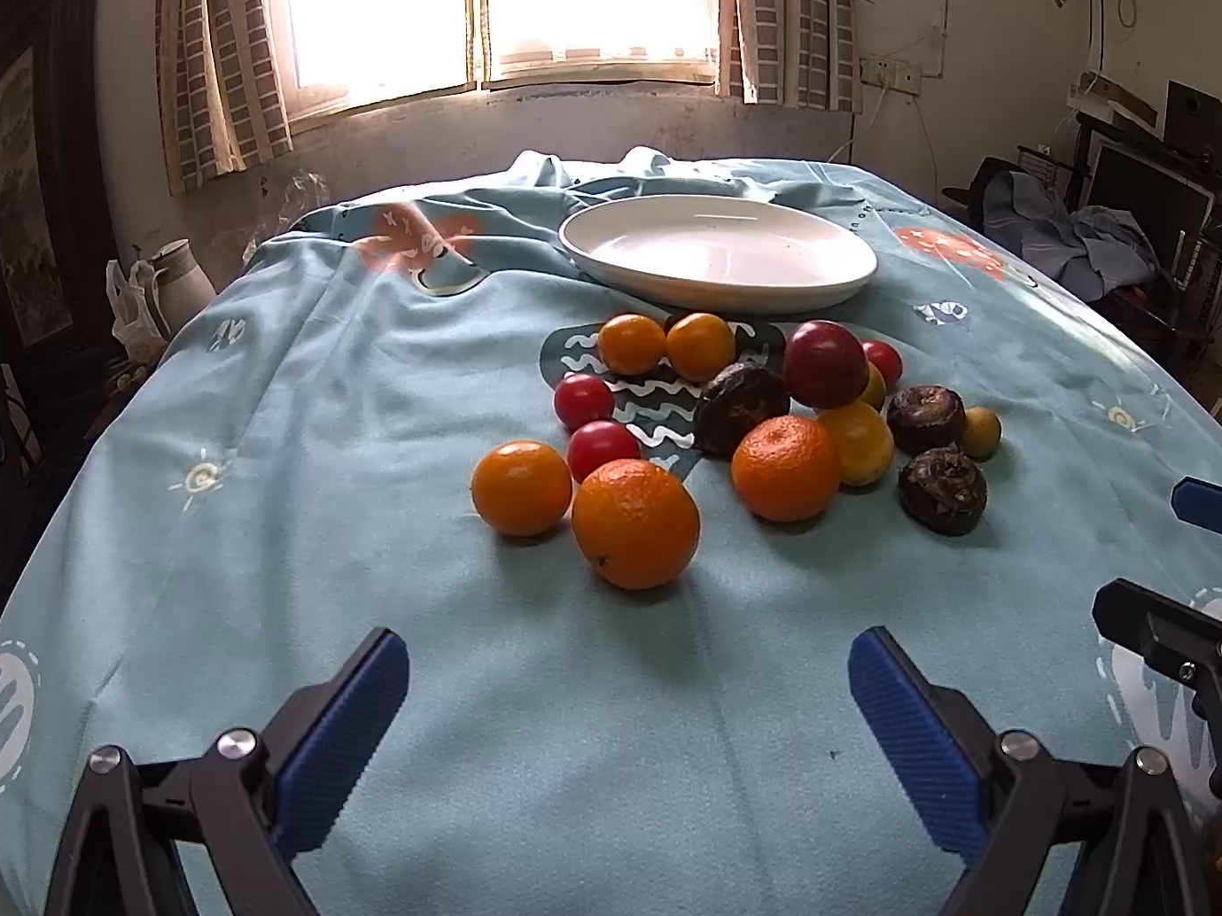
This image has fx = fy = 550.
I'm wondering whether the largest orange at 634,518 is less wide than 2 cm. True or false?
Answer: false
Between the white plate at 722,254 and the light blue cloth at 628,826, what's closest to the camera?
Answer: light blue cloth
distance camera the largest orange at 634,518
Answer in centimeters. Number only.
Answer: 17.3
